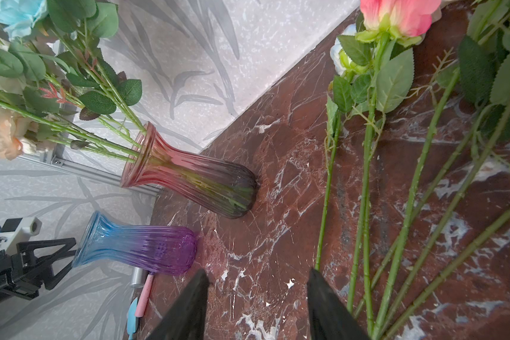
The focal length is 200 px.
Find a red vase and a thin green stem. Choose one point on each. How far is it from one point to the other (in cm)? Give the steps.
Red vase: pixel (217, 183), depth: about 35.6 cm
Thin green stem: pixel (402, 238), depth: about 18.1 cm
Difference in the image plane: about 20.4 cm
Depth difference = 35.6 - 18.1 = 17.5 cm
Distance = sqrt(difference in the image plane^2 + depth difference^2) = sqrt(20.4^2 + 17.5^2) = 26.9 cm
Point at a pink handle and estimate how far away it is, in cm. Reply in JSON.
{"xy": [141, 306], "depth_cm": 58.6}
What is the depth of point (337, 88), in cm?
28.9
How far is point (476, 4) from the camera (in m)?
0.228
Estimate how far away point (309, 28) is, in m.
0.427
